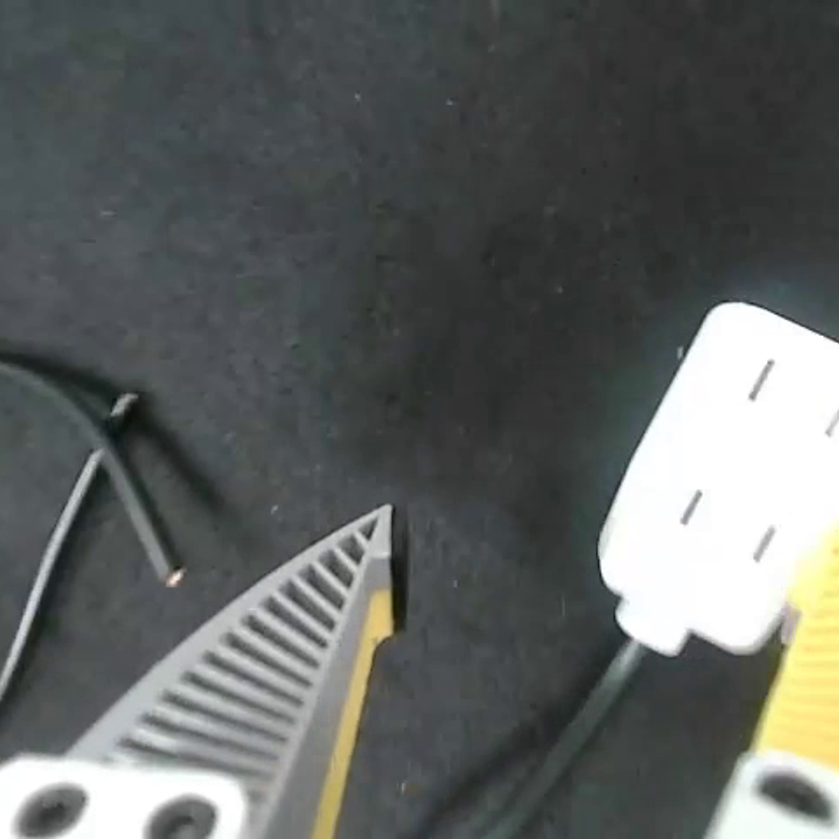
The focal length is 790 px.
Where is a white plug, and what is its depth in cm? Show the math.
Pixel: (776, 429)
Opposite edges: (660, 650), (824, 337)
Apparent size = sqrt((824 - 660)**2 + (650 - 337)**2) = 353 px
Actual size ~ 5.7 cm
Depth = focal length * actual size / apparent size = 790 * 5.7 / 353 = 12.8 cm
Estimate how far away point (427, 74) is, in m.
0.143
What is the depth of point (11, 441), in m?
0.158
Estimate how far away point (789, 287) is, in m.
0.137
